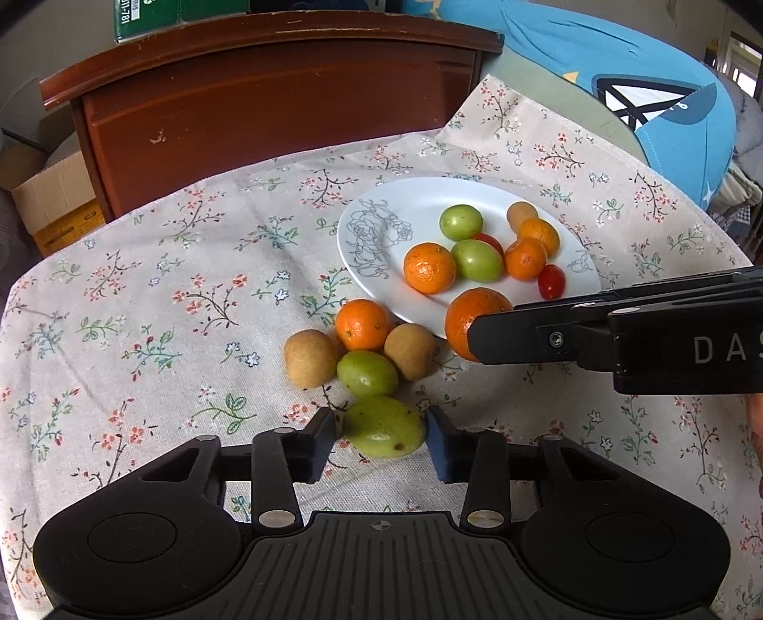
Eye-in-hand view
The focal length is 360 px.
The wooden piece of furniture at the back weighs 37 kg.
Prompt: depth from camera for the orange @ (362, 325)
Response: 7.2 inches.

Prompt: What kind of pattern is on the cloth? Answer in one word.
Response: Floral

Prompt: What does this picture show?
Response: A black gripper holds a green fruit above a patterned cloth, with more small fruits on the cloth and on a white plate, while another black tool reaches in from the right.

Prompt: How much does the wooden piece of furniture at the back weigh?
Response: It weighs 37 kg.

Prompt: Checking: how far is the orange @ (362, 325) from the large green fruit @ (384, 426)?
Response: 2.2 inches.

